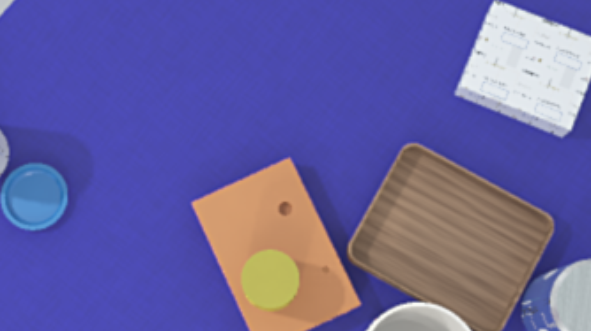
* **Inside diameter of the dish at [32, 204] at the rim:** 56 mm
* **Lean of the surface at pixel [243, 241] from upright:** 90°
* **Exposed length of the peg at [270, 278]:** 48 mm
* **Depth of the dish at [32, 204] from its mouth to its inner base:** 8 mm
